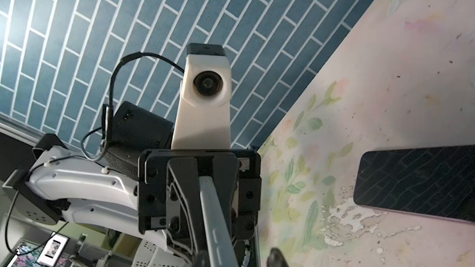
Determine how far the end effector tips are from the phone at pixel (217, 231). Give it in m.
~0.015 m

